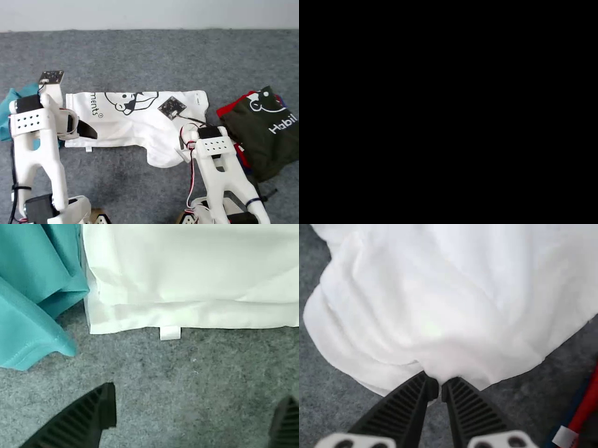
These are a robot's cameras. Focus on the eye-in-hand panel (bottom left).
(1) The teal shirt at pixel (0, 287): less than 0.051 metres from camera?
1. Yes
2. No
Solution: 2
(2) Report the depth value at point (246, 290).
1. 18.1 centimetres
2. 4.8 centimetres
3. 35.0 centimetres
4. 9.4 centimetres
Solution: 1
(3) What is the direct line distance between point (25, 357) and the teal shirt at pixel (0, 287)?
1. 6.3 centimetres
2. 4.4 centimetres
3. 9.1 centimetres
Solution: 1
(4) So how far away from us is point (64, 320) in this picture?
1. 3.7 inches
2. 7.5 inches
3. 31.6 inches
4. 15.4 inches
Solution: 2
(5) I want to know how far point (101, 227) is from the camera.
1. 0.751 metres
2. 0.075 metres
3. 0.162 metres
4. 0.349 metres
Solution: 3
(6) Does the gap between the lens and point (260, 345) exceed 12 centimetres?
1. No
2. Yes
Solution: 2
